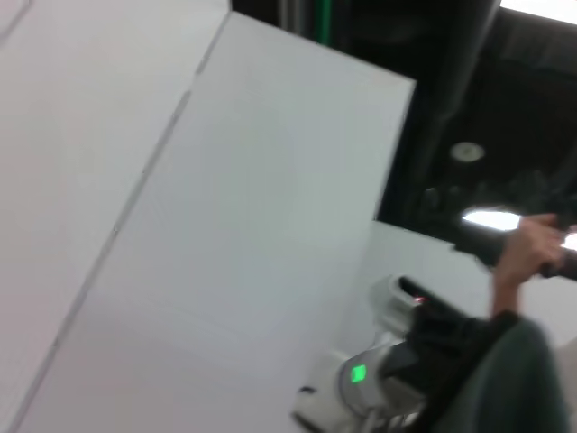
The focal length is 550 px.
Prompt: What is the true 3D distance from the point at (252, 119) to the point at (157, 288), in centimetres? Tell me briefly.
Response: They're about 36.1 centimeters apart.

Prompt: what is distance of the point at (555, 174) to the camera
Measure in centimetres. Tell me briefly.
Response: About 453.9 centimeters.

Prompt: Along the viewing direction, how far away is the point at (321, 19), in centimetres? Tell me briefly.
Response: Around 281.7 centimeters.

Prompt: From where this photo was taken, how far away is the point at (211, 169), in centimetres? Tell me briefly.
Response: 94.5 centimeters from the camera.

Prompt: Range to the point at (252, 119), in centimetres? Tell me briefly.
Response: Somewhere near 101.2 centimeters.

